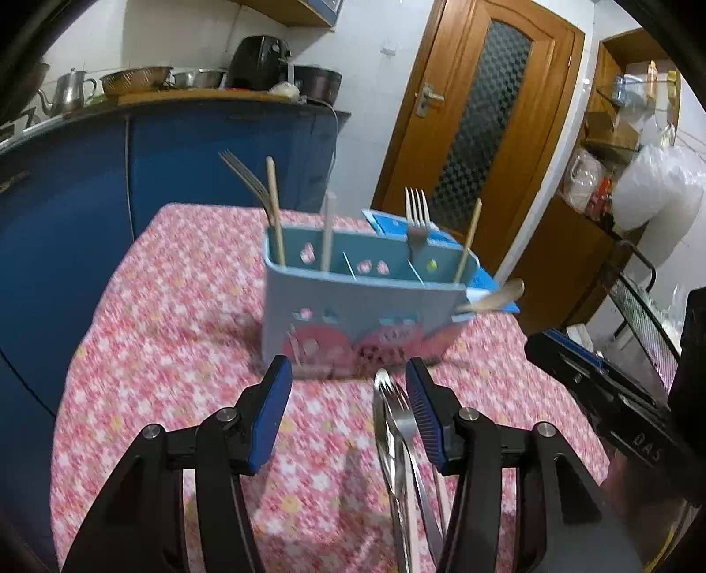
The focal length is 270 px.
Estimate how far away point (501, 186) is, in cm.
123.8
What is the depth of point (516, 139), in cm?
106.7
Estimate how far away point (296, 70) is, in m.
0.954
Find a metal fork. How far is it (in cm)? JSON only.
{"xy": [415, 202], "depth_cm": 23.1}
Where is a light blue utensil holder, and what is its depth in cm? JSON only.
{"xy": [373, 313], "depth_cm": 18.5}
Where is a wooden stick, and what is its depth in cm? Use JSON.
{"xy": [479, 203], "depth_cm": 23.9}
